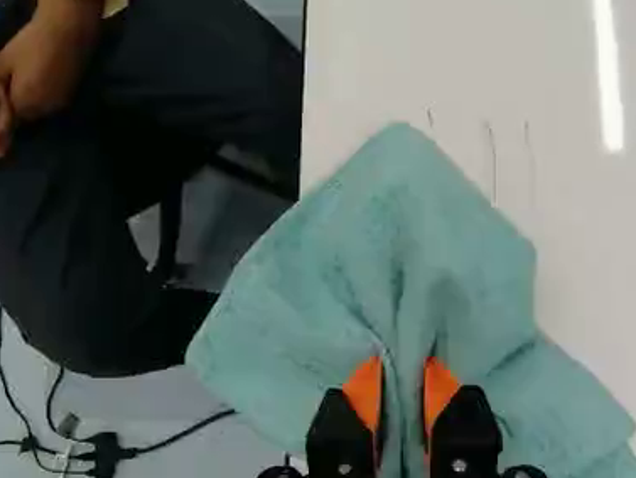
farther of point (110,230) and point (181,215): point (181,215)
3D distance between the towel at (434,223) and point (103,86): 520 mm
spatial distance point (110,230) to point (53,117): 156 mm
